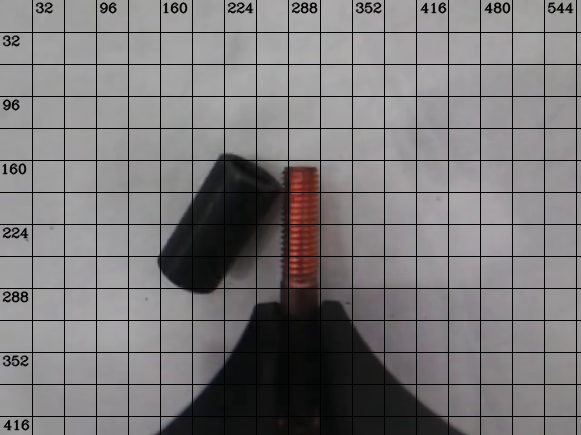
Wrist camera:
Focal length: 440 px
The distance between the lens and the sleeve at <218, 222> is 0.108m.
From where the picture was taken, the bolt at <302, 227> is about 0.105m away.
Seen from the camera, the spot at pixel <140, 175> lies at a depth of 0.122m.
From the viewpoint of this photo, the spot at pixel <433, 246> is 0.121m away.
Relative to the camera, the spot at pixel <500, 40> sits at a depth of 0.104m.
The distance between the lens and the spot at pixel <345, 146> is 0.115m.
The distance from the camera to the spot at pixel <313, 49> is 0.108m.
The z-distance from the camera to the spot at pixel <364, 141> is 0.114m.
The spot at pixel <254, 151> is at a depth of 0.117m.
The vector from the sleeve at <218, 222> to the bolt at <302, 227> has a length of 0.021m.
